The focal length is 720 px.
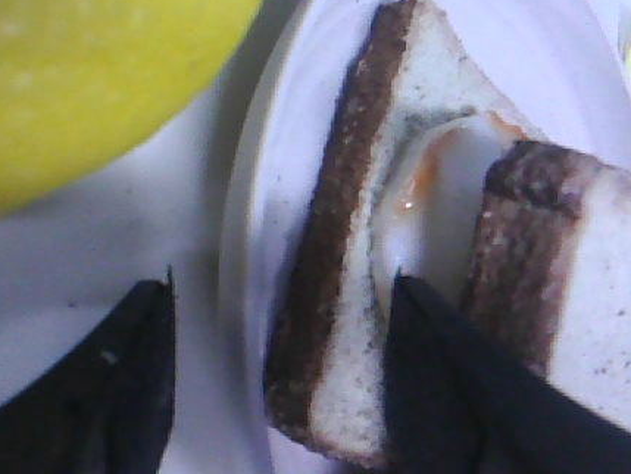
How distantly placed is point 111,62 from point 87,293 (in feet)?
0.23

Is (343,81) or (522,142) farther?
(343,81)

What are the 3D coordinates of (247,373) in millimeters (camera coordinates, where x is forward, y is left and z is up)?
(133, 12, -24)

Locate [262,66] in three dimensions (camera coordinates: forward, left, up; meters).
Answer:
(0.163, 0.012, 0.039)

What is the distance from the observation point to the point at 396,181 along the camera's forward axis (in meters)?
0.17

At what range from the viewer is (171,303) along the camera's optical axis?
4.28 inches

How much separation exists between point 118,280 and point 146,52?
7.0cm

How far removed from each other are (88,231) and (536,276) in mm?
84

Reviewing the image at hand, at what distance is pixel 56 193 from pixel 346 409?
0.07 meters

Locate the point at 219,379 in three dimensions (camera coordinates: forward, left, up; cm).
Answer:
(15.8, 2.0, -3.0)

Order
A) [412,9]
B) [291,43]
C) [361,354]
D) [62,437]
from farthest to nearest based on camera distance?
[412,9], [361,354], [291,43], [62,437]

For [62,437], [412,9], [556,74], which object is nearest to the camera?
[62,437]

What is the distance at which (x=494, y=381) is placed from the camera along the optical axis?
83 millimetres

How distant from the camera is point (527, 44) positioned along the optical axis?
256 millimetres

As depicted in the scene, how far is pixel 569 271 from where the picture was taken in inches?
5.57

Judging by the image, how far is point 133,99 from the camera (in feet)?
0.26

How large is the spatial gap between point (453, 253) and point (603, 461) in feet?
0.31

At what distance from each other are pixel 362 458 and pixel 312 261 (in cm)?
4.3

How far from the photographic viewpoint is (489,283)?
14.9 centimetres

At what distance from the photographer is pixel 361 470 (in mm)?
192

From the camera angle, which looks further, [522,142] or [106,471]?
[522,142]

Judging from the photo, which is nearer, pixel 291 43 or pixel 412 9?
pixel 291 43

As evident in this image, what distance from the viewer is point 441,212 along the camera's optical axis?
0.16 metres
